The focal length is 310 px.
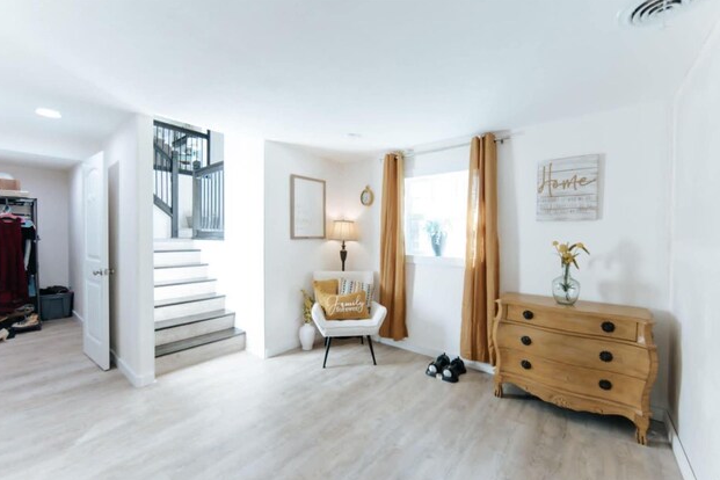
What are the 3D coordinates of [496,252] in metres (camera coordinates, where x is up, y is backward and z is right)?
(-0.11, -2.87, 1.24)

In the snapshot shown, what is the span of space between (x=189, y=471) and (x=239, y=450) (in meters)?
0.27

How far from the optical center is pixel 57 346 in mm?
3553

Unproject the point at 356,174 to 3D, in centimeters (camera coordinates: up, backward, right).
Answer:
(84, -404, -4)

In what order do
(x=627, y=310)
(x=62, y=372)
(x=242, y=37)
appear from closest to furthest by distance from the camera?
(x=242, y=37), (x=627, y=310), (x=62, y=372)

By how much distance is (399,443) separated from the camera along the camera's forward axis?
2.00m

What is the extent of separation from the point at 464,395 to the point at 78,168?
18.9ft

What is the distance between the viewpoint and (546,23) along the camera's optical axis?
1.43 m

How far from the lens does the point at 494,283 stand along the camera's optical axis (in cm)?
283

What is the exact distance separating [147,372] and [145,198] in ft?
4.88

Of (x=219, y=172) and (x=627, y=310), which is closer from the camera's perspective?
(x=627, y=310)

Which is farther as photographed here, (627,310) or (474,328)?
(474,328)

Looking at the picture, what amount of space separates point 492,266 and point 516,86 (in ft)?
4.86

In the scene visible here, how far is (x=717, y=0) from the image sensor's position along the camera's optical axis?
1.28 metres

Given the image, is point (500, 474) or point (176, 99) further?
point (176, 99)

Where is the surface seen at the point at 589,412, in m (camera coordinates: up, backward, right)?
(-1.22, -2.24, 1.63)

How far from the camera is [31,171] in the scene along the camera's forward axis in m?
4.55

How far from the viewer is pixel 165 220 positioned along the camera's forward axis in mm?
5232

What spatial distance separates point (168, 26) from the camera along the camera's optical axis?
4.78 ft

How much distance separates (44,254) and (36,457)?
4199 millimetres

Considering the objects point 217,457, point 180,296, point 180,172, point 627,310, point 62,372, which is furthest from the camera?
point 180,172

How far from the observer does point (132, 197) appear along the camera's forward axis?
2706 mm

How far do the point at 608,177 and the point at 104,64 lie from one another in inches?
137
